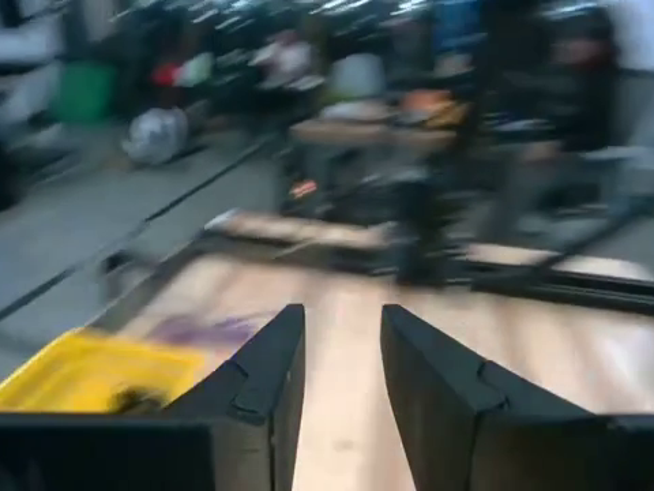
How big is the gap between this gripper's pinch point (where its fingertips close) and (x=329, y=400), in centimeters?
35.7

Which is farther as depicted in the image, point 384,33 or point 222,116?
point 222,116

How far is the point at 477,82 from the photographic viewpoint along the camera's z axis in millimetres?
519

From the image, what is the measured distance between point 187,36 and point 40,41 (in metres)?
1.16

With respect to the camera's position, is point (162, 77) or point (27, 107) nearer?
point (27, 107)

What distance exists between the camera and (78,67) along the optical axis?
3822 millimetres

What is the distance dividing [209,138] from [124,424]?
4424 mm

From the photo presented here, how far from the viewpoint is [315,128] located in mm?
1815

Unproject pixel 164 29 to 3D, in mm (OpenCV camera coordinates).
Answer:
(-1434, -1899, 3809)

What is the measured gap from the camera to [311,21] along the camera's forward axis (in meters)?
3.59

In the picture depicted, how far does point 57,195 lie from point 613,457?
152.60 inches

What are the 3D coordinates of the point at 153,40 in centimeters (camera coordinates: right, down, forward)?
(-154.7, -182.5, 384.8)

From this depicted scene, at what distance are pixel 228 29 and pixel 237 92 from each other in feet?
1.69

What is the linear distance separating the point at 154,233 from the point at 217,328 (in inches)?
92.58

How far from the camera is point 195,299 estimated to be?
59.3 centimetres

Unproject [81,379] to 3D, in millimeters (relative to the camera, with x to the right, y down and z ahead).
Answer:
(-247, 135, 427)

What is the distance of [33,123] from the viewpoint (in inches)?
147.00

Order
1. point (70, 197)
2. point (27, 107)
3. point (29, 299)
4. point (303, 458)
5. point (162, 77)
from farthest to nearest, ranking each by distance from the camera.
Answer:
1. point (162, 77)
2. point (27, 107)
3. point (70, 197)
4. point (29, 299)
5. point (303, 458)

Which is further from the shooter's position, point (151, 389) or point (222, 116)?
point (222, 116)

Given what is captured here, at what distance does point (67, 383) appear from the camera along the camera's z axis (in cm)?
41.4

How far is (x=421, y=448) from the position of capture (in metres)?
0.08

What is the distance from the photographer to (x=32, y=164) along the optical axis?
347.2cm

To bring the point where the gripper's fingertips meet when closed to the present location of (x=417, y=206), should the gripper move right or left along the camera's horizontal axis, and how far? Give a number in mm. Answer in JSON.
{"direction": "right", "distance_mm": 120}

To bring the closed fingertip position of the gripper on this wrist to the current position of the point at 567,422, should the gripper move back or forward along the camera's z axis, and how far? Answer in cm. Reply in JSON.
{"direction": "back", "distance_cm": 6.6}

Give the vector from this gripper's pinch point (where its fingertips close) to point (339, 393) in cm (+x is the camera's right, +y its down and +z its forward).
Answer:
(0.8, 13.1, 34.2)

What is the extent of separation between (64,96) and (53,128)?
1.015ft

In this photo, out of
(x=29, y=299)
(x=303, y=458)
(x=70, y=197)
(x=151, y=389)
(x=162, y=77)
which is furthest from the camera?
(x=162, y=77)
